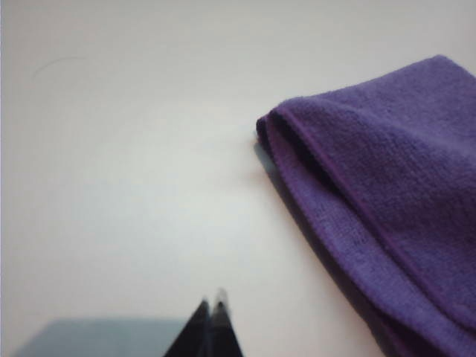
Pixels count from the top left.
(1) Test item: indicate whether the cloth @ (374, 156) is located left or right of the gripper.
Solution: right
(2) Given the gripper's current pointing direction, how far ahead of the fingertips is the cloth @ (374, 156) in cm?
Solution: 7.4 cm
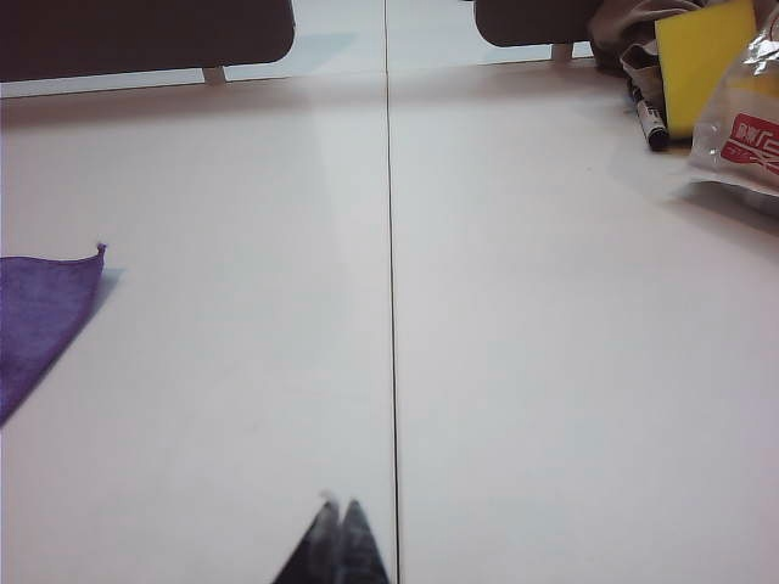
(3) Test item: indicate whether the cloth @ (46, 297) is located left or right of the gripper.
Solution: left
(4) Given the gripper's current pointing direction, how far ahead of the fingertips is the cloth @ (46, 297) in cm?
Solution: 21.6 cm
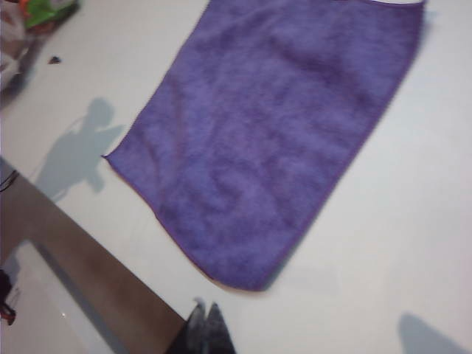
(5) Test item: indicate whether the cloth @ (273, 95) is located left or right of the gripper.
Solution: right
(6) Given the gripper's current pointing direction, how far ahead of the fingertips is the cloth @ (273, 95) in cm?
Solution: 27.8 cm
